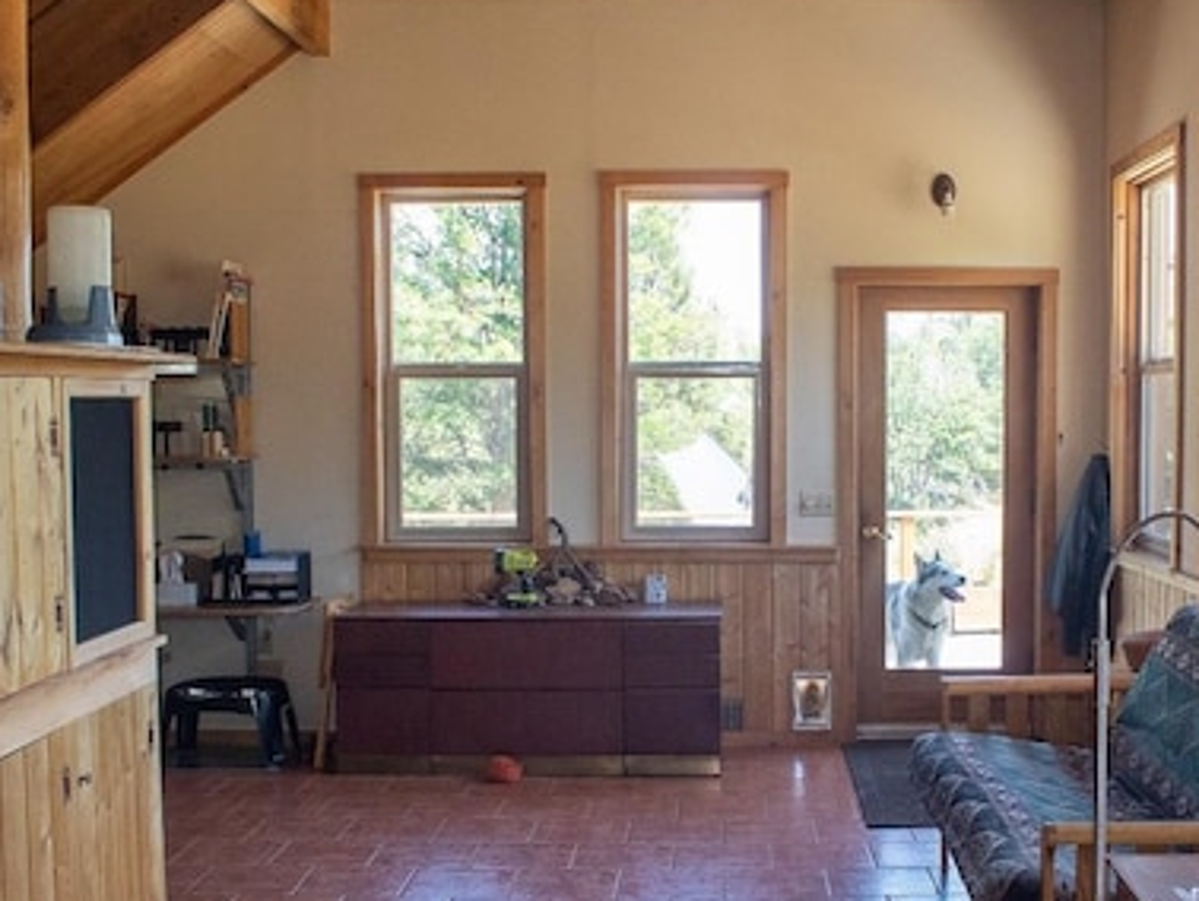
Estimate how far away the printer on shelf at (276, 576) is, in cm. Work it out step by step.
Opposite edges: (240, 576), (312, 576)
True span: about 30.7 cm
Apparent span = 312 - 240 = 72 px
Focal length: about 1450 px
Distance = focal length * true span / apparent span = 1450 * 30.7 / 72 = 618.3 cm
